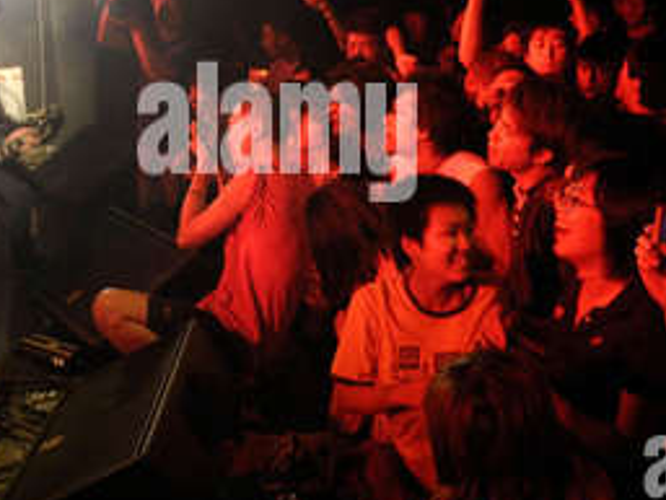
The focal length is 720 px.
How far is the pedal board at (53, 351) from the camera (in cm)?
305.7
